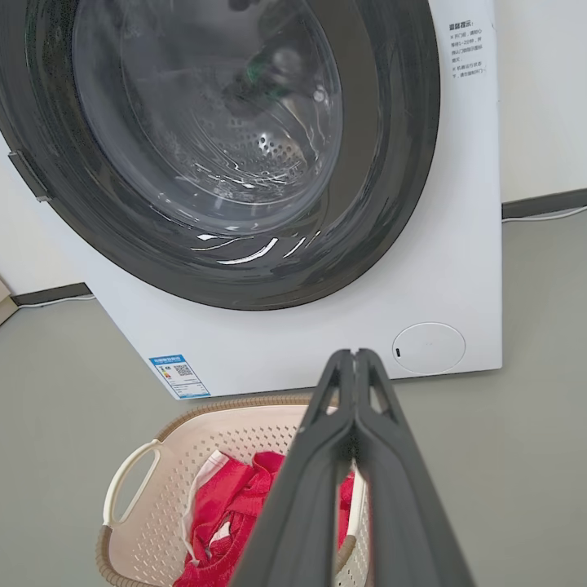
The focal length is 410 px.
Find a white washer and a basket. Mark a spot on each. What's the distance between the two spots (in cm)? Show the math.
White washer: at (252, 137), depth ~ 49.8 cm
Basket: at (240, 426), depth ~ 59.2 cm
Gap across the image ~ 37.9 cm
Depth gap = 59.2 - 49.8 = 9.4 cm
Distance = sqrt(gap across the image**2 + depth gap**2) = sqrt(37.9**2 + 9.4**2) = 39.0 cm
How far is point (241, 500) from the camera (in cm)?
55.7
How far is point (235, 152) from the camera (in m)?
0.512
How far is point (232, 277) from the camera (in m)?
0.551
